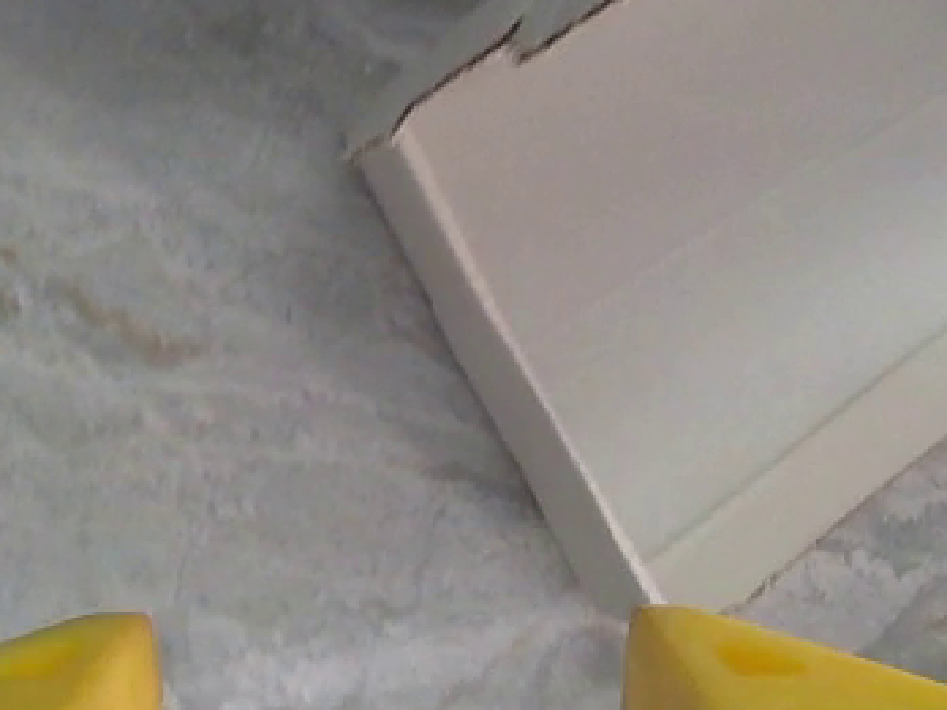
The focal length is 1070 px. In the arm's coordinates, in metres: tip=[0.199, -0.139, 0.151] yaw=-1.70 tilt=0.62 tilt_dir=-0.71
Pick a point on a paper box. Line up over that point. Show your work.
Paper box: at (790, 156)
Where the gripper would land: (144, 474)
Offset right in the image ≈ 0.170 m
Offset up in the image ≈ 0.076 m
Image right, in the arm's axes = (cos(yaw), sin(yaw)) = (cos(-1.70), sin(-1.70)) = (-0.129, -0.992)
Image up, in the arm's axes = (-sin(yaw), cos(yaw)) = (0.992, -0.129)
Move = offset right × image right + offset up × image up = 0.170 × (-0.129, -0.992) + 0.076 × (0.992, -0.129) = (0.053, -0.178) m
Target = tip + move = (0.199, -0.139) + (0.053, -0.178) = (0.252, -0.317) m
Distance to move = √(0.053² + (-0.178)²) = 0.186 m
Already lined up (within 0.02 m)? 0.186 ≥ 0.02, so no
